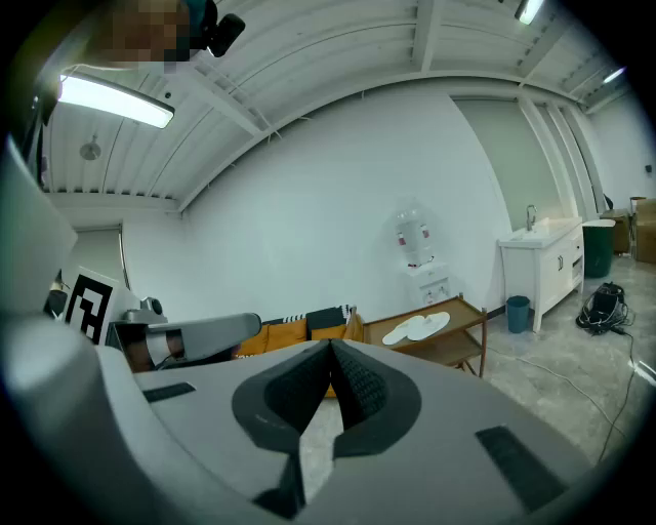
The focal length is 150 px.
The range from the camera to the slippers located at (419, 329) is 703 millimetres.
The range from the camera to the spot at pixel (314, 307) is 1627 millimetres.
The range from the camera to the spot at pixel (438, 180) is 1183 millimetres.
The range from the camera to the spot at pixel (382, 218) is 1355 millimetres.
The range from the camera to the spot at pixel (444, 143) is 1107 millimetres.
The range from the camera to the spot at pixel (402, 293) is 1391 millimetres.
